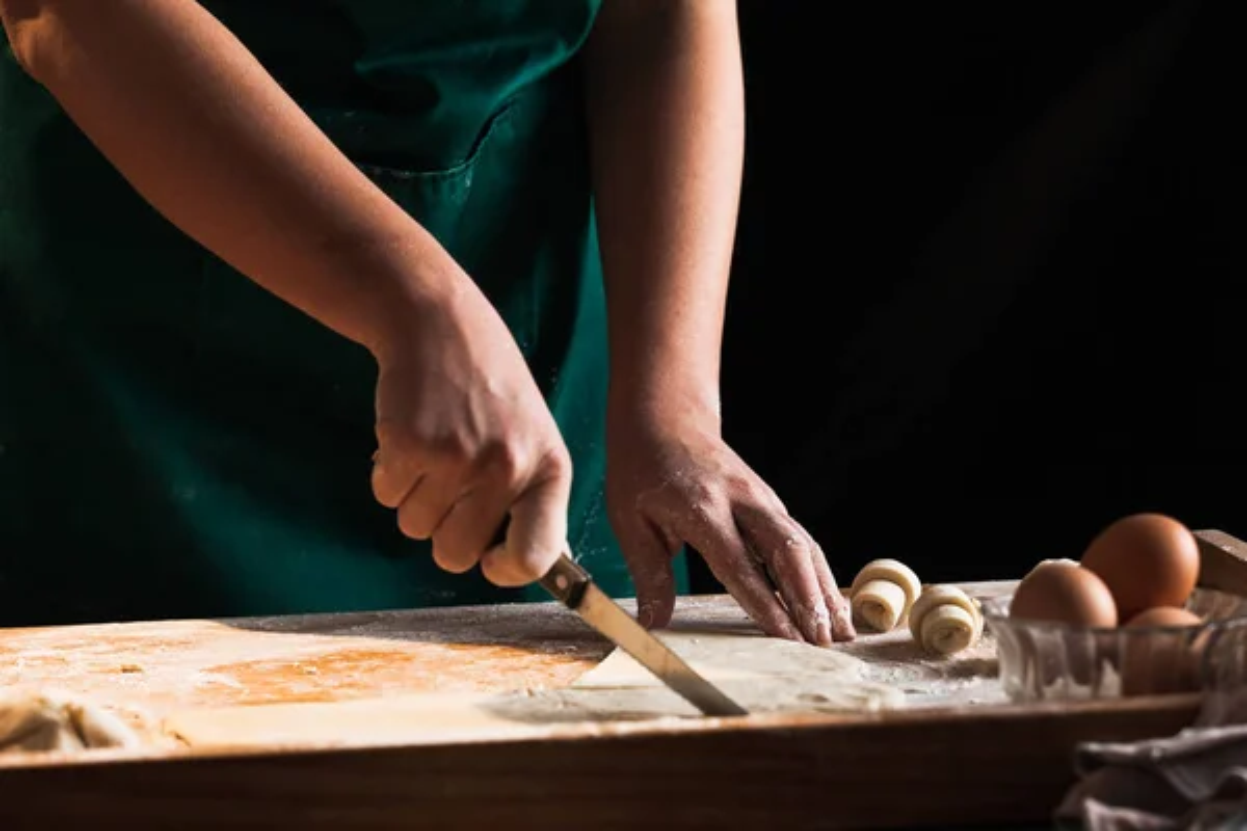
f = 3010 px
| depth of the knife @ (632, 636) | 4.7 ft |
| depth of the point at (23, 406) | 5.9 ft |
| depth of the point at (94, 88) | 5.0 ft |
| depth of the brown egg @ (1146, 561) | 4.7 ft |
| depth of the point at (156, 385) | 5.8 ft |
| depth of the point at (217, 453) | 5.9 ft |
| spatial distance the brown egg @ (1146, 561) to the knife @ (632, 636) | 0.8 ft |
| estimated 3D distance, the point at (23, 406) to the point at (217, 453) | 0.4 ft |
